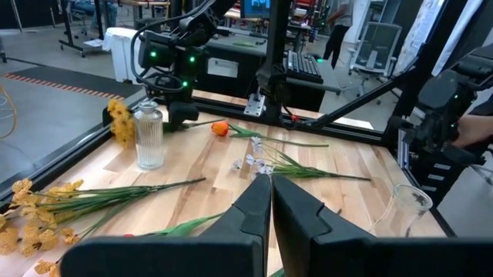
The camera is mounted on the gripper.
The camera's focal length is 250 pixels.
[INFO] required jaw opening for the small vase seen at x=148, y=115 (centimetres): 4.7
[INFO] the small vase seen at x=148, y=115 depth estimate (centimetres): 45.9
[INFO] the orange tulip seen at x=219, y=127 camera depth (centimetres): 65.3
